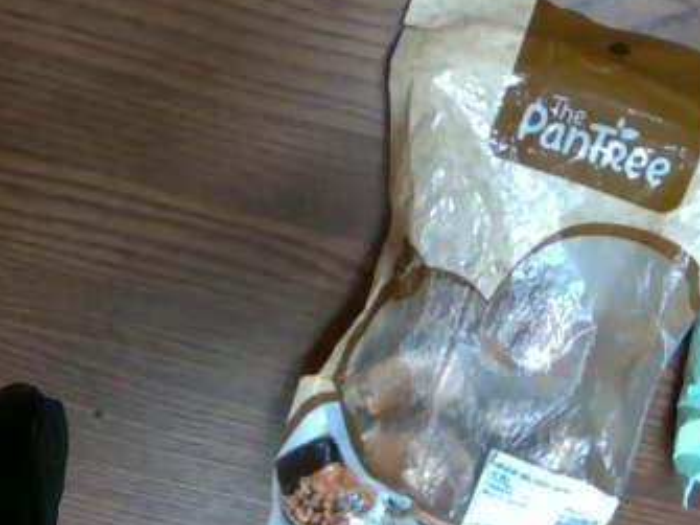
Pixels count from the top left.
required lateral move for the white label at pixel x=540, y=511	right
fingers to the white label at pixel x=540, y=511 forward along the gripper's pointing direction (cm)	10
depth to the tan-and-brown snack pouch (cm)	23
required lateral move for the tan-and-brown snack pouch	right
